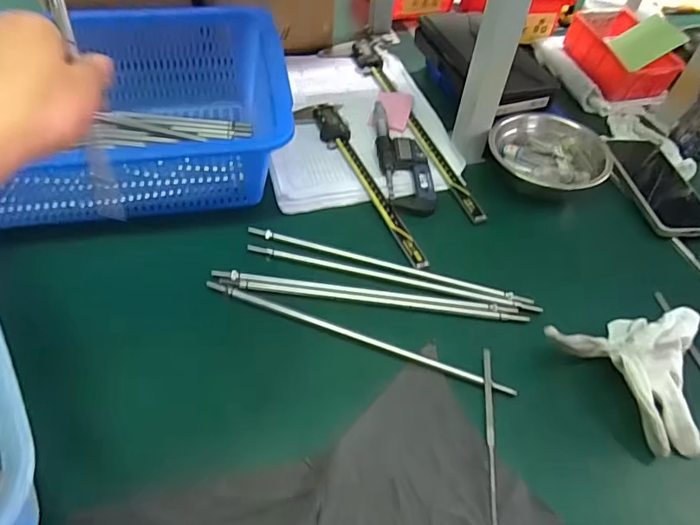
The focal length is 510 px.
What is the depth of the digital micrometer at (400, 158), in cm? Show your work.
Endpoints: (380, 102), (416, 215)
Actual size ~ 13.3 cm
Size in the image = sqrt((416 - 380)**2 + (215 - 102)**2) = 119 px
Depth = focal length * actual size / size in the image = 510 * 13.3 / 119 = 57.0 cm
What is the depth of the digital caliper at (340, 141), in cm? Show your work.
Endpoints: (300, 108), (428, 267)
Actual size ~ 22.7 cm
Size in the image = sqrt((428 - 300)**2 + (267 - 108)**2) = 204 px
Depth = focal length * actual size / size in the image = 510 * 22.7 / 204 = 56.8 cm
